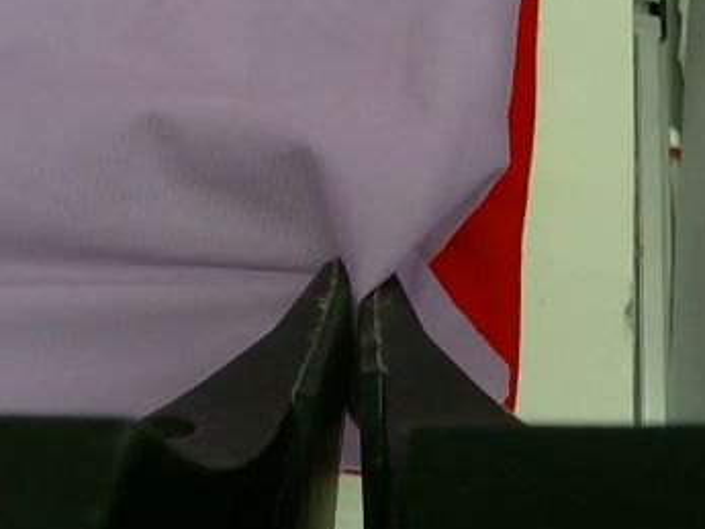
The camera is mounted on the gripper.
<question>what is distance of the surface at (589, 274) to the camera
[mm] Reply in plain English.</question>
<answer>Seen from the camera, the surface at (589, 274) lies at a depth of 289 millimeters.</answer>
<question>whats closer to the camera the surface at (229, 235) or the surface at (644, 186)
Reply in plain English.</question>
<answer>Of the surface at (229, 235) and the surface at (644, 186), the camera is closer to the surface at (229, 235).</answer>
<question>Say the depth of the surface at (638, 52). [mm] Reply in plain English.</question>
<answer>The camera depth at the surface at (638, 52) is 326 millimeters.</answer>
